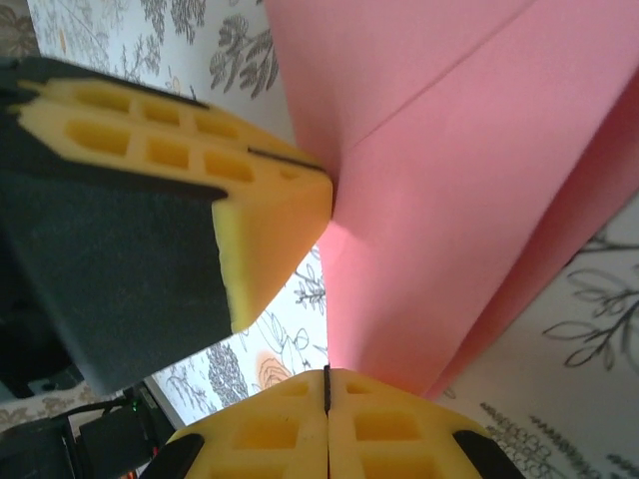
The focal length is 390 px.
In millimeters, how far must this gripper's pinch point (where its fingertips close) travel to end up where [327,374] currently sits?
11

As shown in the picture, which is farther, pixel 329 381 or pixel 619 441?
pixel 329 381

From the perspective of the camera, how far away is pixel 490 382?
7.8 centimetres

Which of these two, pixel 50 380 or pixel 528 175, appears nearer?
pixel 528 175

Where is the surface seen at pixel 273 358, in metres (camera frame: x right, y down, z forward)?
(-0.020, 0.047, 0.155)

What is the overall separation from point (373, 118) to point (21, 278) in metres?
0.07

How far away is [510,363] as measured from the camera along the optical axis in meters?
0.07

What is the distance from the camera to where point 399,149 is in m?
0.08

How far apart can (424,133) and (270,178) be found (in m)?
0.03

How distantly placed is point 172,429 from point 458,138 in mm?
389

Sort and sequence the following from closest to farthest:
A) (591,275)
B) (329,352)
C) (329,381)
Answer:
(591,275), (329,381), (329,352)

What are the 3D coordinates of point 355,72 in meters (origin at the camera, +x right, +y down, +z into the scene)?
(0.007, -0.037, 0.087)

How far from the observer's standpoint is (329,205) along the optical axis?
0.328ft

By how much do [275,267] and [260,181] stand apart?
20mm

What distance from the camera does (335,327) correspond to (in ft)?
0.37

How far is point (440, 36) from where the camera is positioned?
0.227ft

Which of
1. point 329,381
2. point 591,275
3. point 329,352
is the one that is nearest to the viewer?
point 591,275

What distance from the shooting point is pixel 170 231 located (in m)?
0.07

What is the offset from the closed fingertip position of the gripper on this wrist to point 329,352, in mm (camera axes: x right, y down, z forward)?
(1, -1, 26)

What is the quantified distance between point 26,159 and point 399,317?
7.6cm

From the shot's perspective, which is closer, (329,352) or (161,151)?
(161,151)

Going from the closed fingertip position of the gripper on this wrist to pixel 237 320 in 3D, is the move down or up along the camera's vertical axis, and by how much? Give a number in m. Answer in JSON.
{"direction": "up", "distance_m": 0.018}

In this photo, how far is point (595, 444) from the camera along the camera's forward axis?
64mm

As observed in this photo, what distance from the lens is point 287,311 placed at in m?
0.14

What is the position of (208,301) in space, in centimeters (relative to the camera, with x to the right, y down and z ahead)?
(-2.3, 1.3, 7.8)

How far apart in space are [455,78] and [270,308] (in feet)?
0.34

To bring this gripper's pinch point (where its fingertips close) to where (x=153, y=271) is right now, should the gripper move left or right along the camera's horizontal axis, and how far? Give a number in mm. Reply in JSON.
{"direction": "left", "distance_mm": 31}
